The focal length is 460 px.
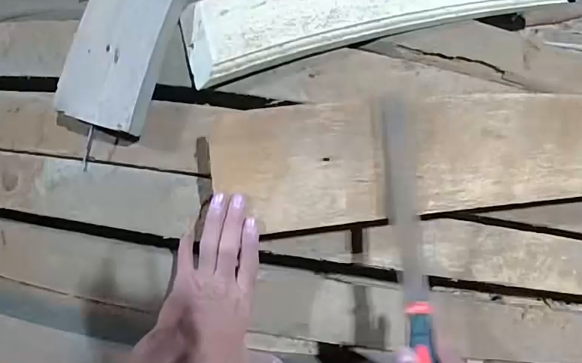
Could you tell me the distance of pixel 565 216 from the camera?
19.33 inches

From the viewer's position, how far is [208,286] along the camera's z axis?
41.2cm

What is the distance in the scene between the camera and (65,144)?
19.57 inches

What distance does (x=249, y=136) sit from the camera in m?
0.432

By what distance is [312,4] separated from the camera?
0.483 metres

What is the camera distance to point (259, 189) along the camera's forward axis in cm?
42.3

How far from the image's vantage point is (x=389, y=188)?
0.412m

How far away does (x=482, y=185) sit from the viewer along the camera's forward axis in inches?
16.60

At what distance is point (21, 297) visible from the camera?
19.68 inches

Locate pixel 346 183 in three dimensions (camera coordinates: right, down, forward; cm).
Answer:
(5.1, 0.2, 42.2)

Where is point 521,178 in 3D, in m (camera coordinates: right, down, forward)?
(0.226, -0.007, 0.419)

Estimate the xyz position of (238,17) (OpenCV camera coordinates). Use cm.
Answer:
(-6.5, -17.6, 47.9)
